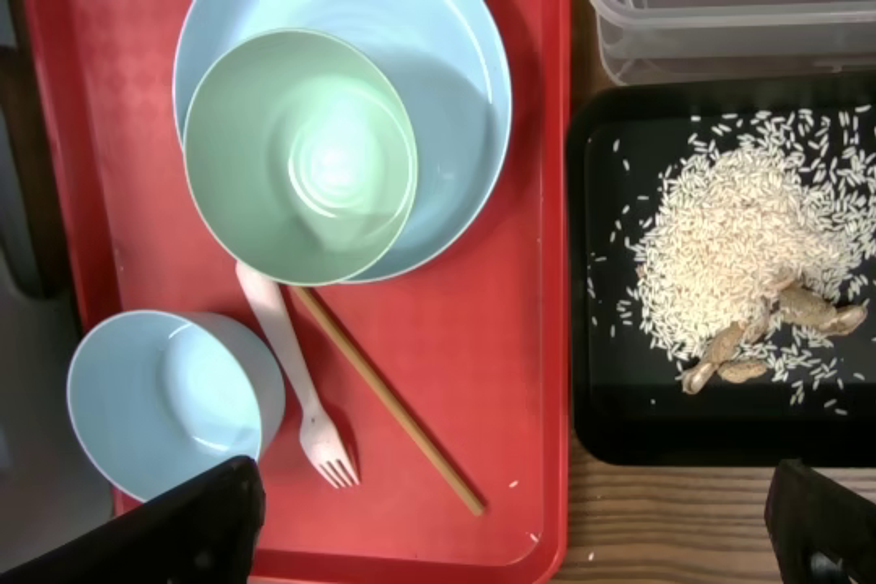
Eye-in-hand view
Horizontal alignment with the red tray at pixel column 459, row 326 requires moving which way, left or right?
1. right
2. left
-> 2
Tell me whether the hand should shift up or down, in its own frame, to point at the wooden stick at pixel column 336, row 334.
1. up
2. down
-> 2
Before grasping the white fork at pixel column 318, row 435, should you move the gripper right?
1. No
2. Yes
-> 1
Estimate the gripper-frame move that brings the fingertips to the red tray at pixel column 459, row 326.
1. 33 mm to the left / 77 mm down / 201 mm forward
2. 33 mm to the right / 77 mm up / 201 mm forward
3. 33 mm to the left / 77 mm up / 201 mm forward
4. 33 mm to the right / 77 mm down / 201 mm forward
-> 1
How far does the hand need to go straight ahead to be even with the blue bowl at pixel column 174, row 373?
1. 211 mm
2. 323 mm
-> 1
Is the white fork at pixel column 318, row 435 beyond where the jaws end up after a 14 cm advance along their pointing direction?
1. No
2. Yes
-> 2
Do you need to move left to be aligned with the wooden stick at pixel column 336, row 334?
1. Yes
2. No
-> 1
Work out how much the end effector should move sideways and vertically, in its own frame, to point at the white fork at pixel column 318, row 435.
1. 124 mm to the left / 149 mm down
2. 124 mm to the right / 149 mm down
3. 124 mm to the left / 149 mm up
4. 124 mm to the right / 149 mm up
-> 1
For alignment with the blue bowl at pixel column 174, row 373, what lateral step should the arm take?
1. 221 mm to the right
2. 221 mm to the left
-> 2
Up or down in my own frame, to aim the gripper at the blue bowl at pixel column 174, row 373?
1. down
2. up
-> 1
